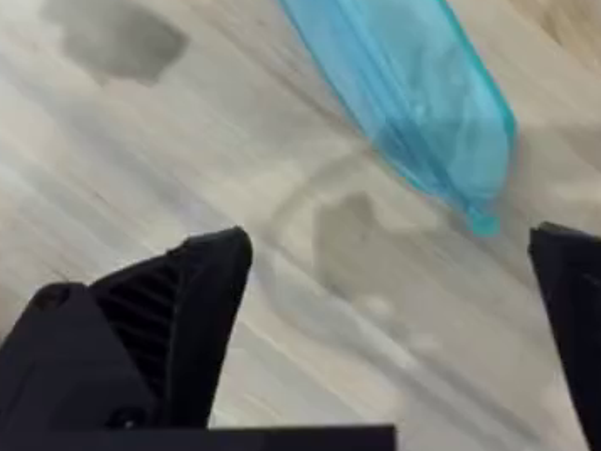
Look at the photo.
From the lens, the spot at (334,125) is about 40.8 cm away.
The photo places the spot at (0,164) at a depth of 44.4 cm.
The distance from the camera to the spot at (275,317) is 43.9 cm.
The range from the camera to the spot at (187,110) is 42.0 cm.
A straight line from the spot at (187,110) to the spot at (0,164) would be 13.3 cm long.
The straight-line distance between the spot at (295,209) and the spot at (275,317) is 7.8 cm.
